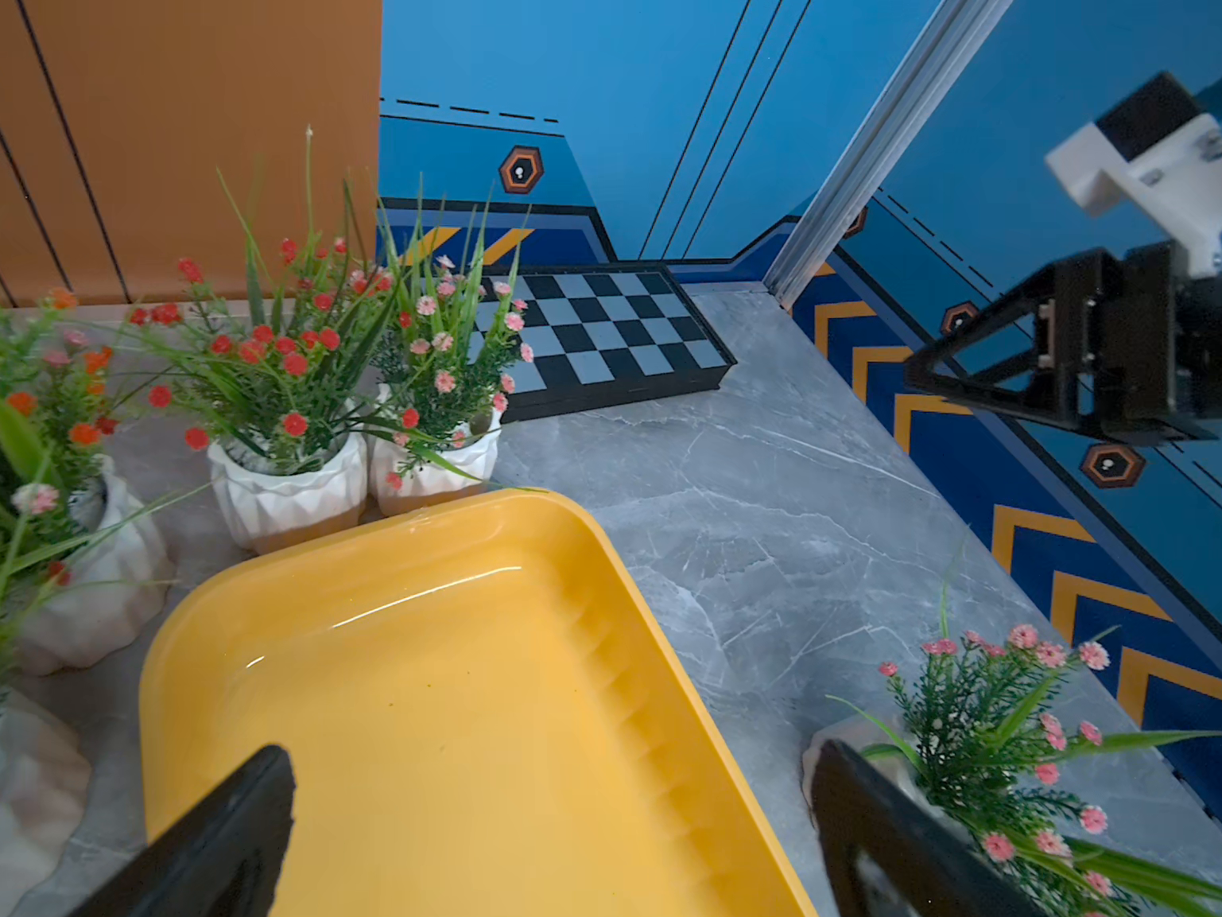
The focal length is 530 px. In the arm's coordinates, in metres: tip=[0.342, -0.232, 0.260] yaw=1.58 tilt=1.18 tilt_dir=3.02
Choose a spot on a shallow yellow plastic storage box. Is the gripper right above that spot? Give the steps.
Shallow yellow plastic storage box: pixel (527, 806)
Going straight down, the gripper lands at: (411, 882)
Offset right in the picture: about 0.059 m
Offset up in the picture: about 0.034 m
Picture right, in the arm's axes = (cos(yaw), sin(yaw)) = (cos(1.58), sin(1.58)) = (-0.009, 1.000)
Picture up, in the arm's axes = (-sin(yaw), cos(yaw)) = (-1.000, -0.009)
Move = offset right * picture right + offset up * picture up = 0.059 * (-0.009, 1.000) + 0.034 * (-1.000, -0.009) = (-0.035, 0.059) m
Target = tip + move = (0.342, -0.232) + (-0.035, 0.059) = (0.307, -0.173) m
Distance to move = sqrt((-0.035)^2 + 0.059^2) = 0.069 m
Lined up (within 0.02 m)? 0.069 >= 0.02, so no
